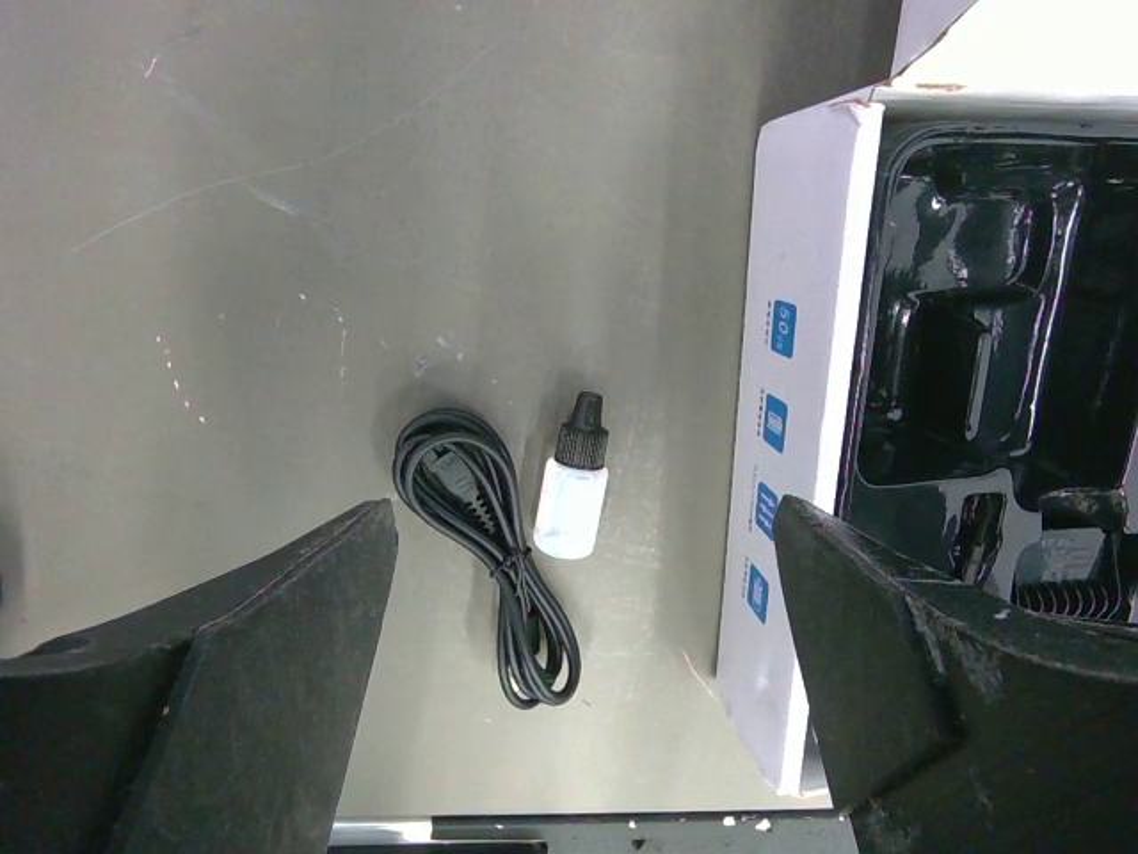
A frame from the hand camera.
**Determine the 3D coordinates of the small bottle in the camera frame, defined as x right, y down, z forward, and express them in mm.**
(-1, 17, 222)

